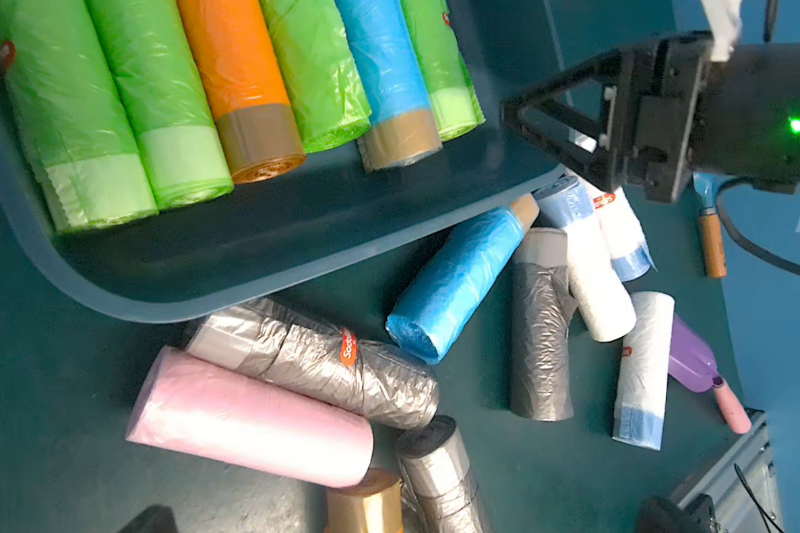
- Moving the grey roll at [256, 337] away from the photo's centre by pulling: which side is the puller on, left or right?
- Left.
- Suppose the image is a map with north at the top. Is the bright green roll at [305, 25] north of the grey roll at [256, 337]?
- Yes.
